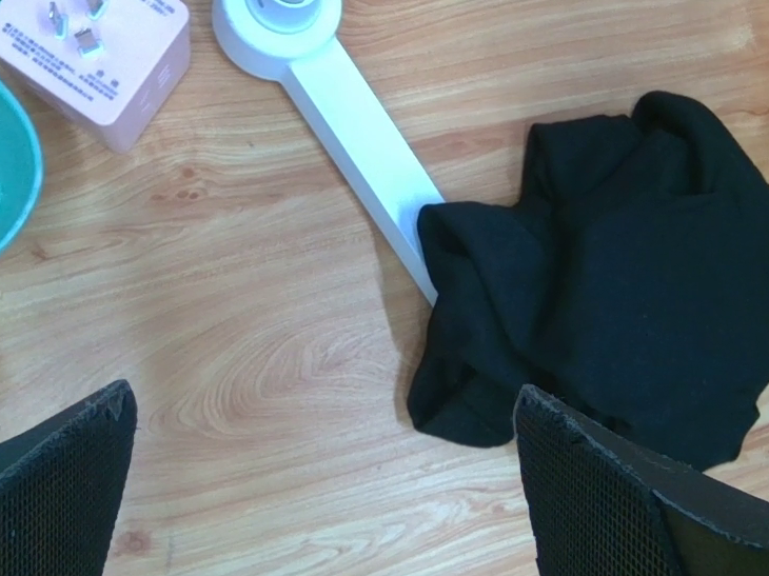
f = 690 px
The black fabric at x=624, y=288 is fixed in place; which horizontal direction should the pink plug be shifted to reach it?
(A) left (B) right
B
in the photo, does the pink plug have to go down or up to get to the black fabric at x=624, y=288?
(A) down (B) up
A
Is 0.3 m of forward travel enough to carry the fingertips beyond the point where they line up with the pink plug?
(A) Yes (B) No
A
